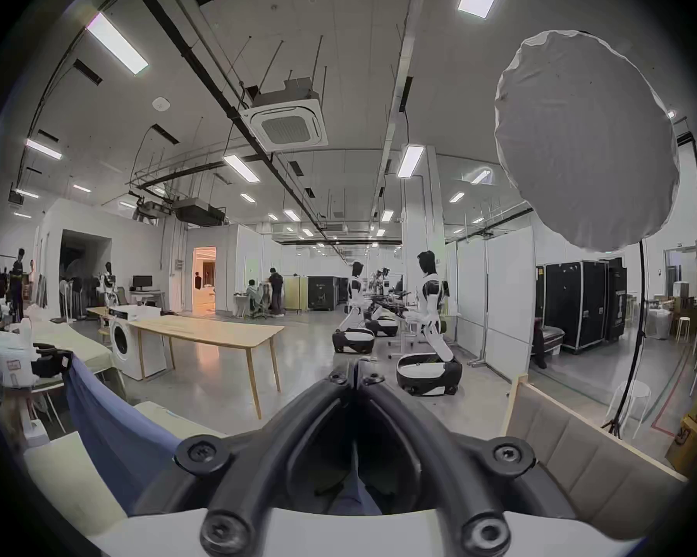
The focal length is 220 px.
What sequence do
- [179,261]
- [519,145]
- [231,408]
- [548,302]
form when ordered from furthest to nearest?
[179,261] > [548,302] > [231,408] > [519,145]

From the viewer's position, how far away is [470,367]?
2.603 metres

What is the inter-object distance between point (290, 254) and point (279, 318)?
2.595 metres

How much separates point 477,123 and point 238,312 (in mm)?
8678

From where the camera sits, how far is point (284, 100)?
1967 mm

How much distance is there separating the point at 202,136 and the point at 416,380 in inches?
276.62

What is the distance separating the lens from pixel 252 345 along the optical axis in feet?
5.113

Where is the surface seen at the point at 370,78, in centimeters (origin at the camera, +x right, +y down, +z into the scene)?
(38.5, -391.0, 309.2)

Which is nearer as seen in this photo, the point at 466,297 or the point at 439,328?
the point at 439,328

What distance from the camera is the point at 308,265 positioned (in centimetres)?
823.0

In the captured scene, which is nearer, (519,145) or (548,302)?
(519,145)

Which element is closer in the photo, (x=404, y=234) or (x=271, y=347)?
(x=271, y=347)

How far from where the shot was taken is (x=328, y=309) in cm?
810.3

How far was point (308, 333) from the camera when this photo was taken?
499.5 cm

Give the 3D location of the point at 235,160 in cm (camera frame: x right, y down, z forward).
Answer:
(-210.0, -214.7, 332.9)

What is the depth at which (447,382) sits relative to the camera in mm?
1942

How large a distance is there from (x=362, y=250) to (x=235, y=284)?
466.7 centimetres

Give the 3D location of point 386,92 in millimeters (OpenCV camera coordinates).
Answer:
(749, -3876, 3440)

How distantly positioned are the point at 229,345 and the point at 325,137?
2.869 m

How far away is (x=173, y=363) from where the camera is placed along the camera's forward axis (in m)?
2.230

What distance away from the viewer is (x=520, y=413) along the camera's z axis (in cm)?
58.6

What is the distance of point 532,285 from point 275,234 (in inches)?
339.50

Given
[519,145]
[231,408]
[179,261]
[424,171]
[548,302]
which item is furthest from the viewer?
[179,261]
